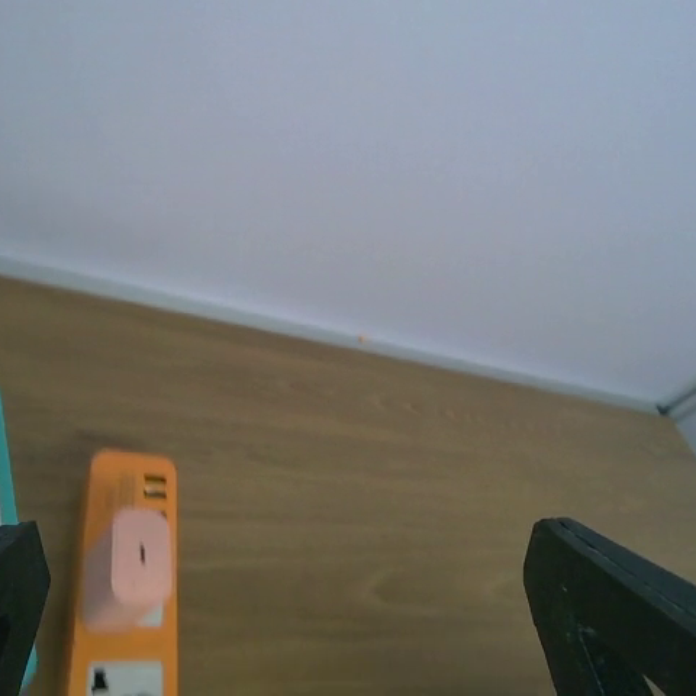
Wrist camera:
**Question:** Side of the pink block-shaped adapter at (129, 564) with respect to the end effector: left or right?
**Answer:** It's left for the pink block-shaped adapter at (129, 564).

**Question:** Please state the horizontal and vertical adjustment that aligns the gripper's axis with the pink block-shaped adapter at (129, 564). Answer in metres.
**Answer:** To line the gripper up with the pink block-shaped adapter at (129, 564) in its own frame, it should move 0.066 m to the left and 0.117 m down.

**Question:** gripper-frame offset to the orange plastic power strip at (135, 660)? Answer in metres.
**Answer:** Shift 0.068 m to the left, 0.170 m down and 0.104 m forward.

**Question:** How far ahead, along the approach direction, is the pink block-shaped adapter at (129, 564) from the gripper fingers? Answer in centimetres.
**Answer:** 11.2 cm.

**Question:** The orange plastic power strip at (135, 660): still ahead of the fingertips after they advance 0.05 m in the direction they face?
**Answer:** yes

